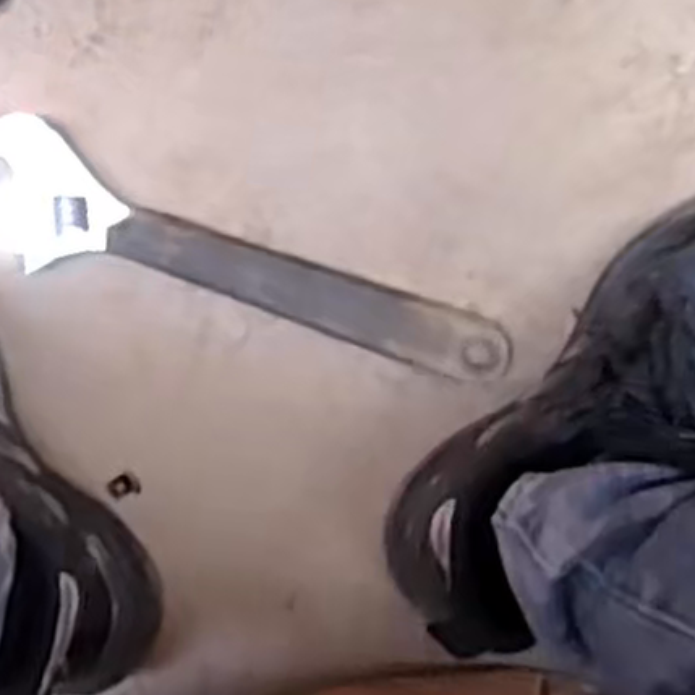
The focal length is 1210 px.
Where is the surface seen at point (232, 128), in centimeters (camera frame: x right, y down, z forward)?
(-5.9, -11.2, 61.3)

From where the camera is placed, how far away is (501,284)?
24.62 inches

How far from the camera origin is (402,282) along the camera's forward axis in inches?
24.50

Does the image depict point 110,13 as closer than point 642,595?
No

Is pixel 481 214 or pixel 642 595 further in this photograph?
pixel 481 214

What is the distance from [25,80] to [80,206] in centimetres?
7.4

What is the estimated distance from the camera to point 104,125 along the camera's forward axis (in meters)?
0.615

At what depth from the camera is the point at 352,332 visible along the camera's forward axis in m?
0.620

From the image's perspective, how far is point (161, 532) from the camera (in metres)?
0.652

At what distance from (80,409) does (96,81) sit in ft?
0.568

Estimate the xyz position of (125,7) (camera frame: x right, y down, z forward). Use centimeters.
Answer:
(-11.5, -17.7, 61.1)

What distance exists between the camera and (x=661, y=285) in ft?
1.869

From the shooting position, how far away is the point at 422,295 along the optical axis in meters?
0.623

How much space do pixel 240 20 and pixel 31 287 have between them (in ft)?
0.579

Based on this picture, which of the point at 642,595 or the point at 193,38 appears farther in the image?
the point at 193,38

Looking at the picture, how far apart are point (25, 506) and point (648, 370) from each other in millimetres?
281

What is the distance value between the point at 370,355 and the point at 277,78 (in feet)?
0.489

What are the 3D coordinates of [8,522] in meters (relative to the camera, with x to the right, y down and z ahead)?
(-0.147, 0.075, 0.528)

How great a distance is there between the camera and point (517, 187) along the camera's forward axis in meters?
0.621

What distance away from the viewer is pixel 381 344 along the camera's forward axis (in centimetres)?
62.1

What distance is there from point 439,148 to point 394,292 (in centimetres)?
7.7
